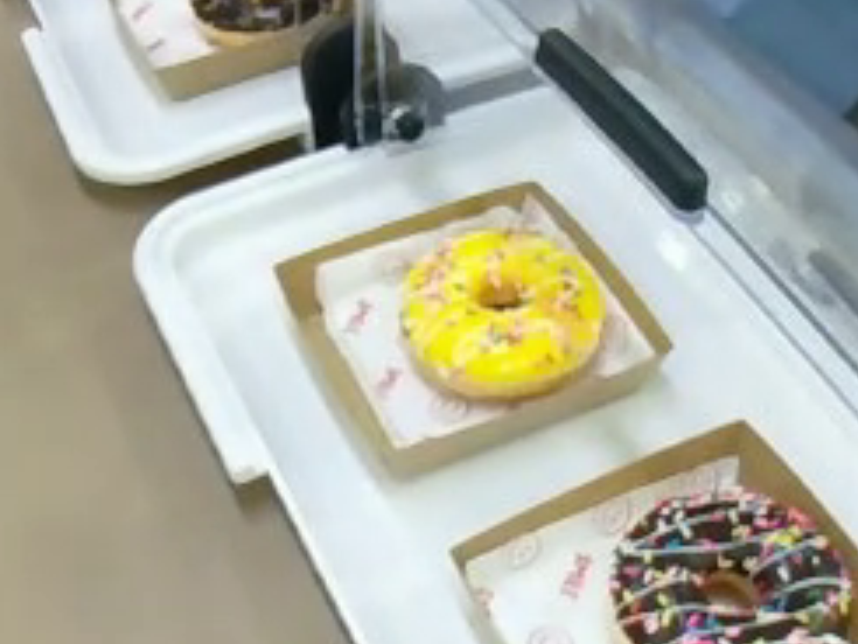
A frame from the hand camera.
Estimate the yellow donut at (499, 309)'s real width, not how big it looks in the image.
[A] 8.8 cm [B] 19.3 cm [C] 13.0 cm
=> [A]
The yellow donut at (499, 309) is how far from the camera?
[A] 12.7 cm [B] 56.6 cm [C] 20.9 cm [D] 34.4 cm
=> [B]
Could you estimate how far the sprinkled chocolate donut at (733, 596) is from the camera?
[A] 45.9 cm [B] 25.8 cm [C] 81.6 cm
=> [A]
